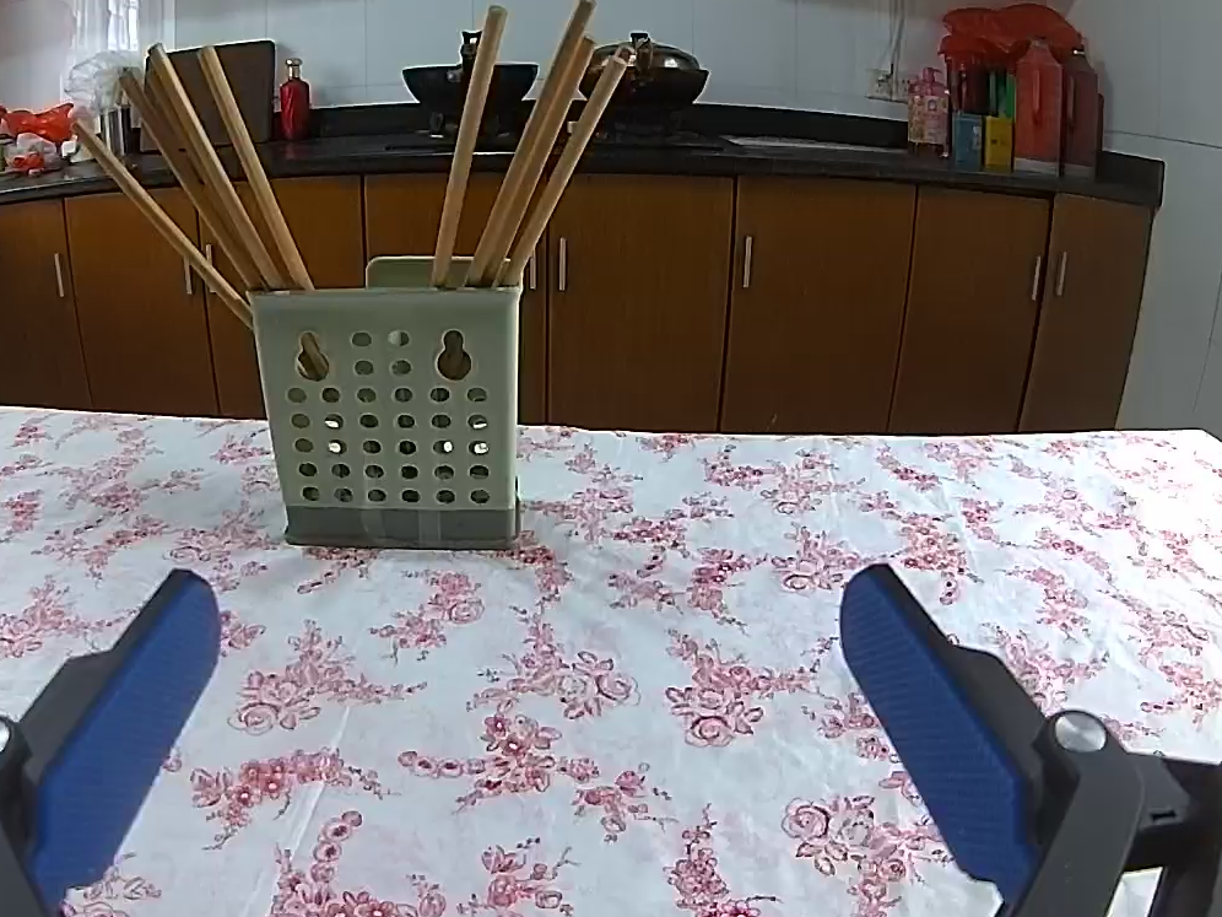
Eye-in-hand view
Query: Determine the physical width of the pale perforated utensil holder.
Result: about 0.127 m
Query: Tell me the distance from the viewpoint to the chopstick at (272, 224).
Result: about 0.318 m
